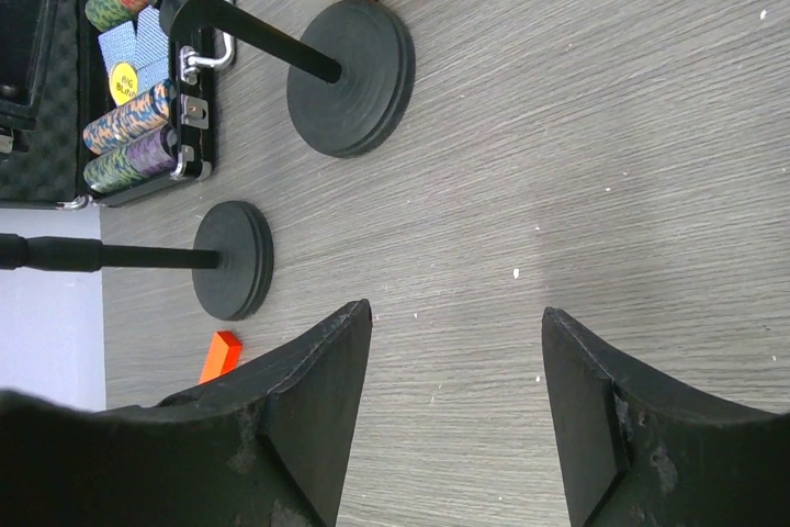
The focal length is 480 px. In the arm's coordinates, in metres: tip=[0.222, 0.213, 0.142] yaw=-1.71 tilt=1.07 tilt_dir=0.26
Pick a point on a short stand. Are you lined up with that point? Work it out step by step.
Short stand: pixel (228, 260)
Spot straight below the gripper: (594, 310)
Offset right in the picture ≈ -0.315 m
Offset up in the picture ≈ 0.036 m
Picture right, in the arm's axes = (cos(yaw), sin(yaw)) = (cos(-1.71), sin(-1.71)) = (-0.139, -0.990)
Picture up, in the arm's axes = (-sin(yaw), cos(yaw)) = (0.990, -0.139)
Move = offset right · picture right + offset up · picture up = -0.315 · (-0.139, -0.990) + 0.036 · (0.990, -0.139) = (0.079, 0.307) m
Target = tip + move = (0.222, 0.213) + (0.079, 0.307) = (0.301, 0.520) m
Length of the move = √(0.079² + 0.307²) = 0.317 m
Lined up (within 0.02 m)? 0.317 ≥ 0.02, so no
